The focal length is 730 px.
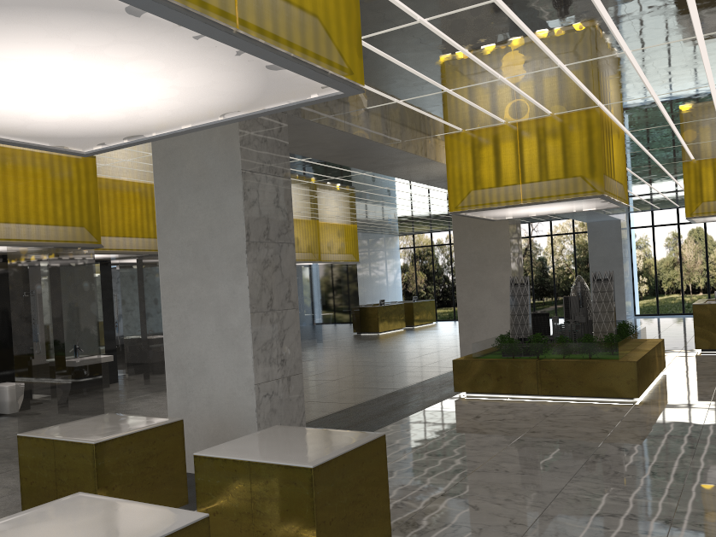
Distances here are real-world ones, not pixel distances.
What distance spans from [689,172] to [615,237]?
18.1 metres

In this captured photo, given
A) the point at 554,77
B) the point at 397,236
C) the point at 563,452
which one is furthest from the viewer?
the point at 397,236

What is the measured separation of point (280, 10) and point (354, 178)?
17887mm

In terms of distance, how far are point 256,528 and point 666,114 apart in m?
14.6

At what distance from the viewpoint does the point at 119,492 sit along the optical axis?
7.55 metres

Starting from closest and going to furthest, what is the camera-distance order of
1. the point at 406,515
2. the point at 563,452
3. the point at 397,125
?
the point at 406,515
the point at 563,452
the point at 397,125

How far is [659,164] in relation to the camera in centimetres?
2592

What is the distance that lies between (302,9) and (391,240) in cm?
4528

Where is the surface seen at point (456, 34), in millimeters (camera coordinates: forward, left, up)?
(10295, -1250, 3086)

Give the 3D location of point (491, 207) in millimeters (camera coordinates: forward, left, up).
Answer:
(16770, -2775, 1289)

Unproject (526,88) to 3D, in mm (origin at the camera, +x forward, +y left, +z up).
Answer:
(13693, -2820, 3101)

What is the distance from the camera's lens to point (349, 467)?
676 cm

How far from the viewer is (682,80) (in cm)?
1438

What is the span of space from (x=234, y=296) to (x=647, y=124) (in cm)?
1197

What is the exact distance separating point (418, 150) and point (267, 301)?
23.1 feet

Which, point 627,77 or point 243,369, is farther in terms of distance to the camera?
point 627,77

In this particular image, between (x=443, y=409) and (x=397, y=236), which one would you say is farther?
(x=397, y=236)

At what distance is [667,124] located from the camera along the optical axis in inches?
730

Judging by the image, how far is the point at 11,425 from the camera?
48.5ft

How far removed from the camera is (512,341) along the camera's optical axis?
57.9 feet

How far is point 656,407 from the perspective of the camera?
15378 mm

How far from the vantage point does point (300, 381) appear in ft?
36.7

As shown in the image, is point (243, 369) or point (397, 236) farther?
point (397, 236)
